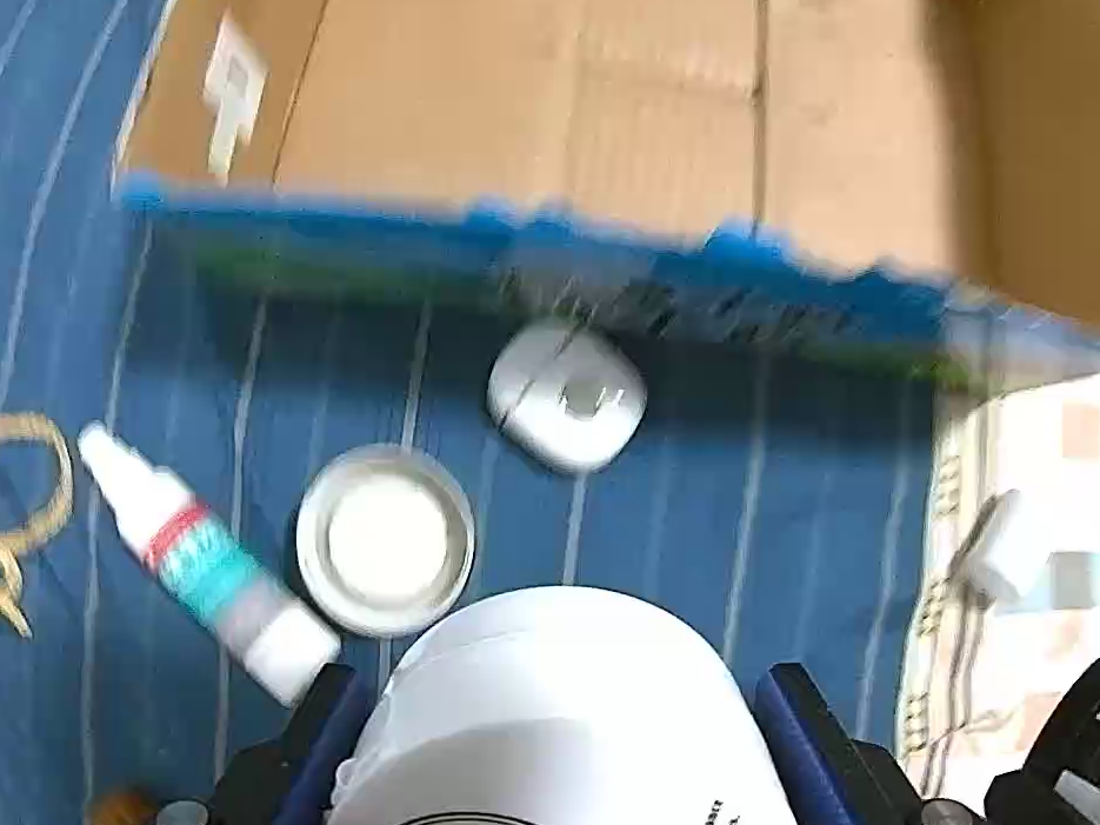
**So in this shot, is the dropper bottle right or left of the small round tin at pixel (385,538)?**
left

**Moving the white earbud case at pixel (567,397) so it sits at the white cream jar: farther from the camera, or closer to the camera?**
closer

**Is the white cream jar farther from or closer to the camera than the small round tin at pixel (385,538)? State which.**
closer

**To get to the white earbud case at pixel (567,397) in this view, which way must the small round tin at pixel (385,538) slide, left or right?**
right

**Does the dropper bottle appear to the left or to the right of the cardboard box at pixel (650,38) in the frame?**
left

